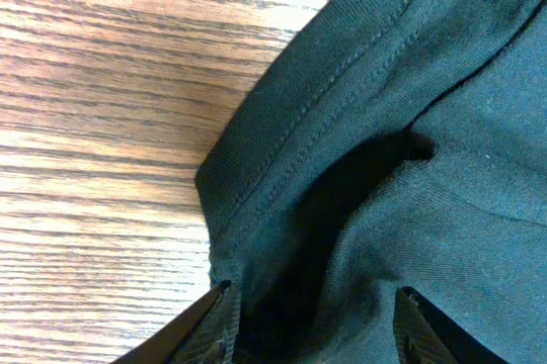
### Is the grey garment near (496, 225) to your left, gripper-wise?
no

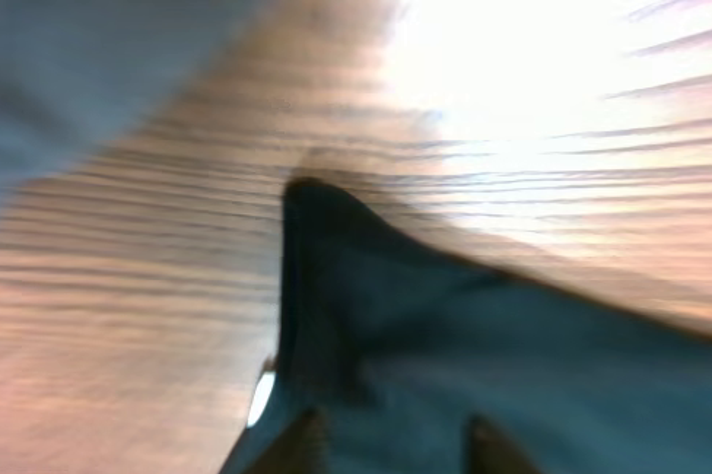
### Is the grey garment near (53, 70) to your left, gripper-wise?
yes

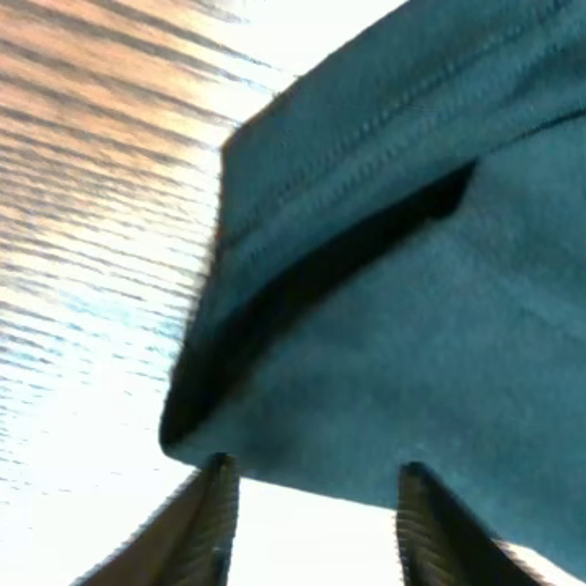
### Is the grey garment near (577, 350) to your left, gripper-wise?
no

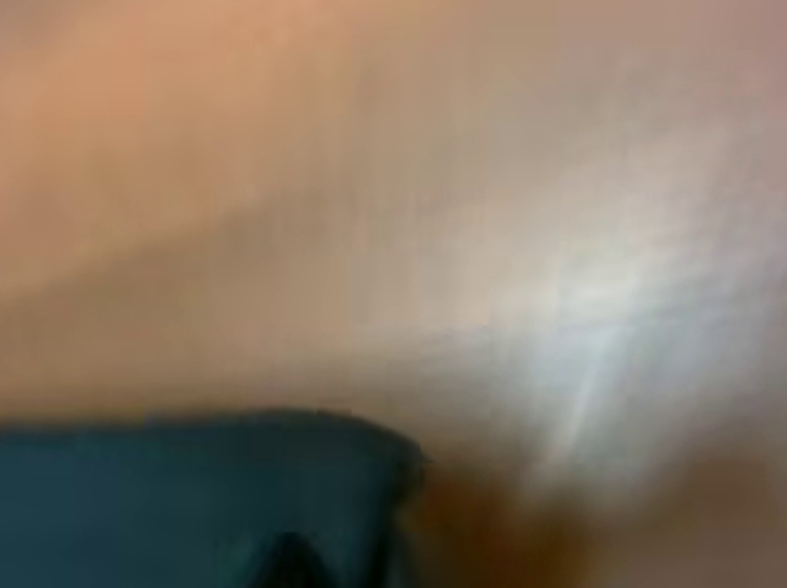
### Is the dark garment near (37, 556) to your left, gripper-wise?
yes

